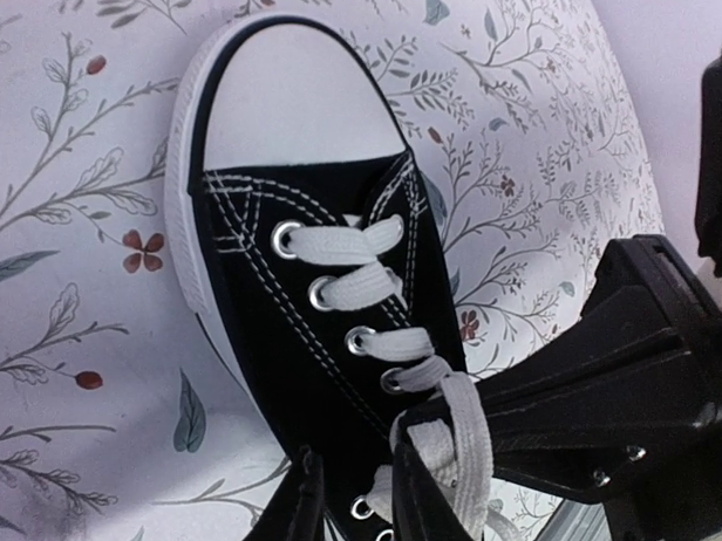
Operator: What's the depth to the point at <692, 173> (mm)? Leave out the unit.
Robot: 450
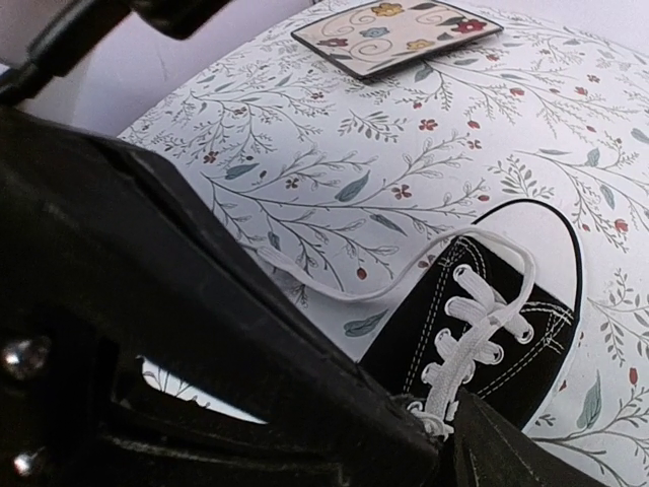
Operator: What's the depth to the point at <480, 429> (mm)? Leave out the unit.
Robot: 70
